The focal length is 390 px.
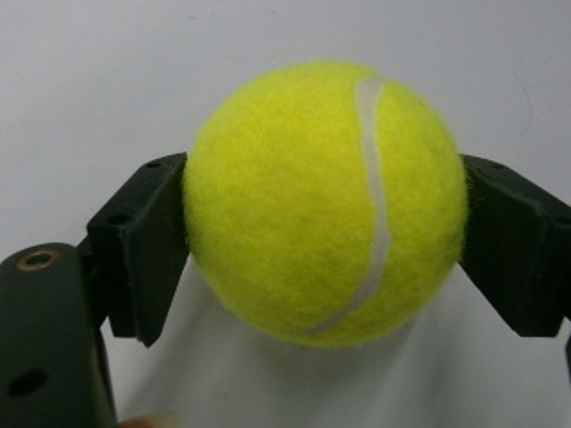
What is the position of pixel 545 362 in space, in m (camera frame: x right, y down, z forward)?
(0.081, 0.046, 0.117)

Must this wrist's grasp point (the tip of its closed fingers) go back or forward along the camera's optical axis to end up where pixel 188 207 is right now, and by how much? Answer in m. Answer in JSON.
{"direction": "back", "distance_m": 0.018}

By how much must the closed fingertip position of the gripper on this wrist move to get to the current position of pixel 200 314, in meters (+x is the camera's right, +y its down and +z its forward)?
(-0.032, 0.034, 0.005)

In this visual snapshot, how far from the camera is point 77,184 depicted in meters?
0.13

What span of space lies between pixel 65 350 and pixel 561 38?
23.8 centimetres

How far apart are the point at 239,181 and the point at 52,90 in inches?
4.26

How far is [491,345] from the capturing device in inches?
4.64

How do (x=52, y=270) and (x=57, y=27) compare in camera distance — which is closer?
(x=52, y=270)

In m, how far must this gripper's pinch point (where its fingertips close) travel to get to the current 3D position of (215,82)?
0.07

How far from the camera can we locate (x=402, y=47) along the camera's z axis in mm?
171

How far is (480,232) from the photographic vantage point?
0.09 metres

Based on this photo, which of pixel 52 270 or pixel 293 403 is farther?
pixel 293 403

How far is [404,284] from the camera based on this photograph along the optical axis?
78 millimetres

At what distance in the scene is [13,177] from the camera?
127 mm

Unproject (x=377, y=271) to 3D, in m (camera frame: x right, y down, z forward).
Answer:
(0.018, 0.011, 0.075)

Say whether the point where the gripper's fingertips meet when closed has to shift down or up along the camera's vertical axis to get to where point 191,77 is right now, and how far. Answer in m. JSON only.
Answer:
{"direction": "up", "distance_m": 0.048}

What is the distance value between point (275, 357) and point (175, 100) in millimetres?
98

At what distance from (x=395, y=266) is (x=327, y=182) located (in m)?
0.02

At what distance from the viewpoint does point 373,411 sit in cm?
10.7

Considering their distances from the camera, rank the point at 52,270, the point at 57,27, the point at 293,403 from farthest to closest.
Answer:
the point at 57,27 → the point at 293,403 → the point at 52,270

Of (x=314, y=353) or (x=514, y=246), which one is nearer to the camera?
(x=514, y=246)

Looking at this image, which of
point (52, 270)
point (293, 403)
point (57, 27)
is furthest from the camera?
point (57, 27)

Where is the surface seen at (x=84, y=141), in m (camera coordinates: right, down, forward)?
(-0.069, -0.025, 0.135)

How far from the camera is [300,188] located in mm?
73

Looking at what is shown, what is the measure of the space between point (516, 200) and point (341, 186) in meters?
0.04

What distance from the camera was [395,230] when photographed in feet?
0.24

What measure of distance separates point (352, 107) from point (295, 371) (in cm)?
7.4
